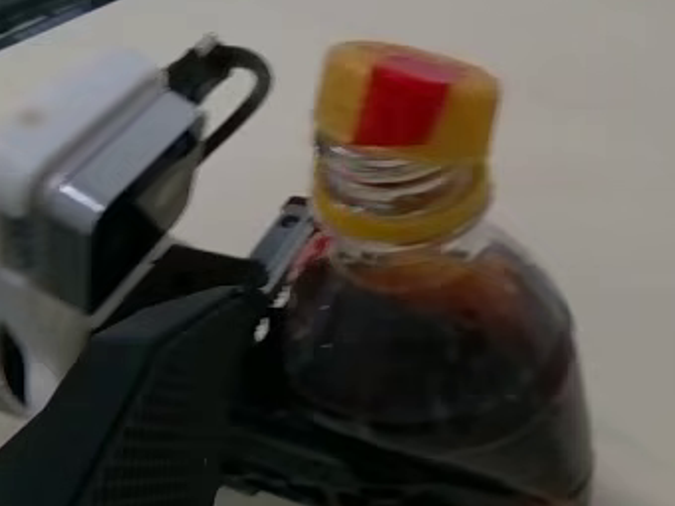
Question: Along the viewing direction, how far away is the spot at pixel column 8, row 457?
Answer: approx. 2.6in

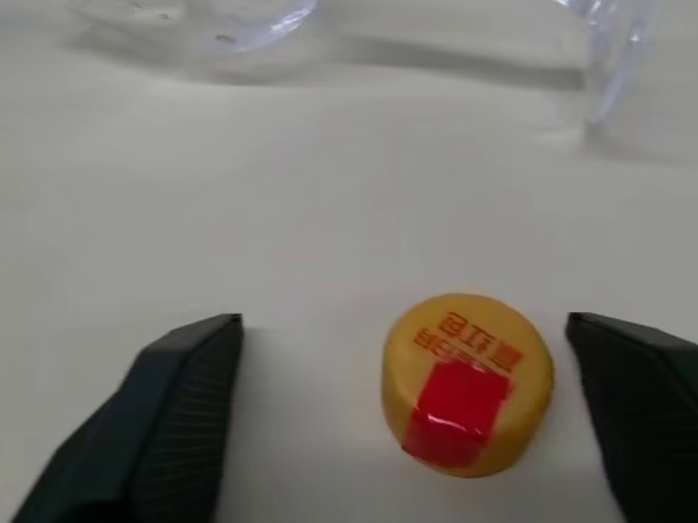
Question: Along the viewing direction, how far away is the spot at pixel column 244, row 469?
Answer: approx. 3.6in

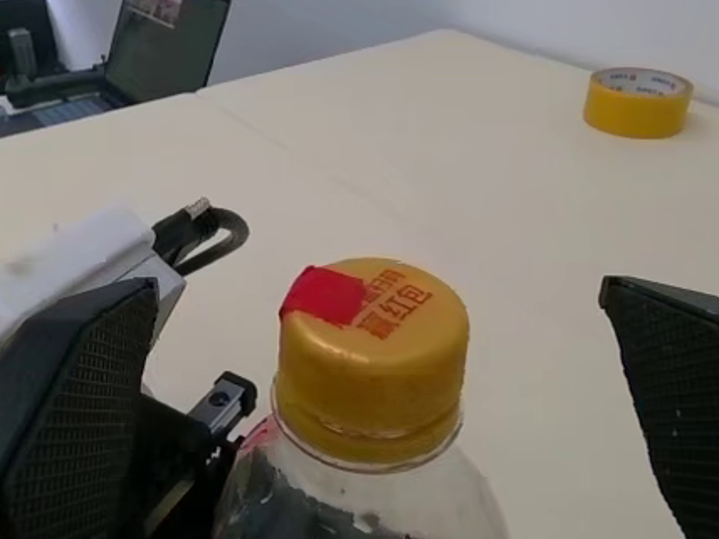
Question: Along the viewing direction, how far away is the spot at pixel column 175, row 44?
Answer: approx. 37.8in

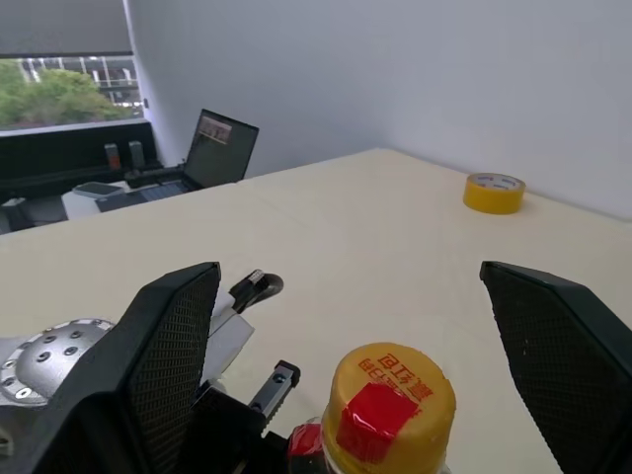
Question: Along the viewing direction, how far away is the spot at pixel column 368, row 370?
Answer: approx. 4.0in

